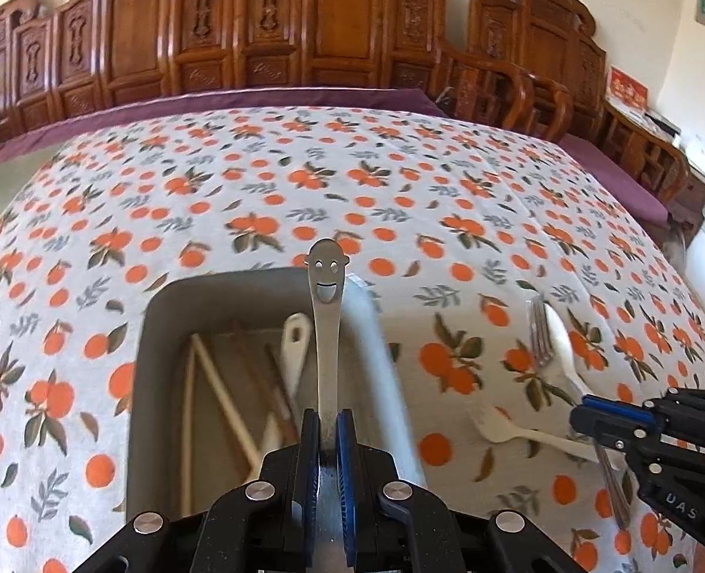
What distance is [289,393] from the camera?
20.1 cm

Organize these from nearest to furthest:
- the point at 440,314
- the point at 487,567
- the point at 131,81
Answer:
the point at 487,567 < the point at 440,314 < the point at 131,81

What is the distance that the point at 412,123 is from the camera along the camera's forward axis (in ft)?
1.860

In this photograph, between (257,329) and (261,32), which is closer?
(257,329)

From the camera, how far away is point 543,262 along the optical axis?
1.106ft

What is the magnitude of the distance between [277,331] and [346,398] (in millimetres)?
63

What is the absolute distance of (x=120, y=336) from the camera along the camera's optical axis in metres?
0.215

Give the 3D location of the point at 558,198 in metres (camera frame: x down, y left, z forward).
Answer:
(-0.136, -0.303, 0.461)

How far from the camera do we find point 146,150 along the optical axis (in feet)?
1.391

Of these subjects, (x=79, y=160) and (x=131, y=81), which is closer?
(x=79, y=160)

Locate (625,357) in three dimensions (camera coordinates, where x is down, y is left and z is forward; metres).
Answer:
(0.056, -0.257, 0.262)

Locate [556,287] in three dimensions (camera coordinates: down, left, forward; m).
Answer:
(-0.004, -0.199, 0.312)

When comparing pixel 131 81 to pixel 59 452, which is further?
pixel 131 81

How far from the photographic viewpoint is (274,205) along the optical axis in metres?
0.340

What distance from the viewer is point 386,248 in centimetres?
31.2

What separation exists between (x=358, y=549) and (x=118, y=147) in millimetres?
582

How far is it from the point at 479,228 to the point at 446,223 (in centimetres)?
3.7

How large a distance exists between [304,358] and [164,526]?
0.163m

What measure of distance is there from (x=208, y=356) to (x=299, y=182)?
23.1cm

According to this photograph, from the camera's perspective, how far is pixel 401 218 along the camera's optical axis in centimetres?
34.9

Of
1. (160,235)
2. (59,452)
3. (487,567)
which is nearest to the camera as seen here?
(487,567)

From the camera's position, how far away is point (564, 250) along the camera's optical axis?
36.3 cm

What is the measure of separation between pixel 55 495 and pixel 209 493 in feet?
0.339
